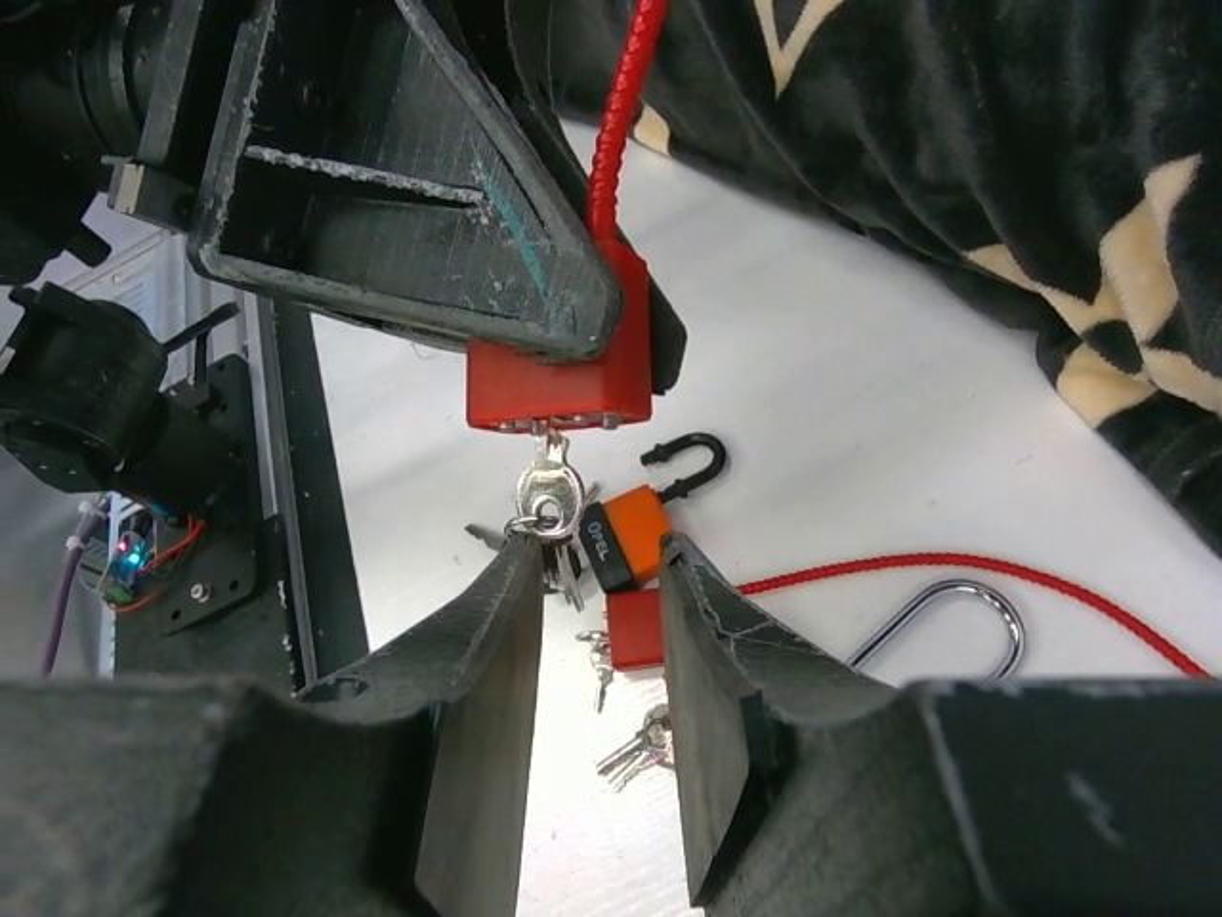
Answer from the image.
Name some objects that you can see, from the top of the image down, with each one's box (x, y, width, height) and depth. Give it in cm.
1. black patterned blanket: [550, 0, 672, 552]; 27.2 cm
2. silver key: [510, 426, 76, 118]; 13.9 cm
3. orange padlock: [579, 434, 148, 160]; 34.8 cm
4. silver key: [577, 630, 38, 83]; 34.7 cm

